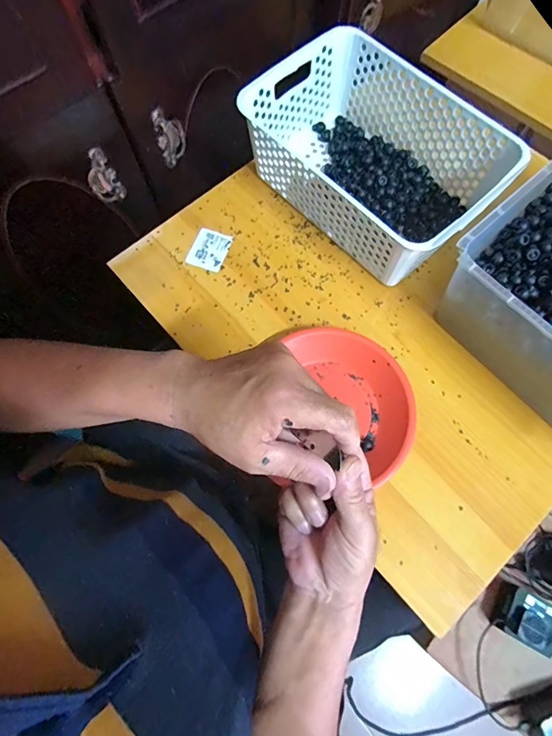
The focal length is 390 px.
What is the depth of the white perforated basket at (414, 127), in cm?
51.5
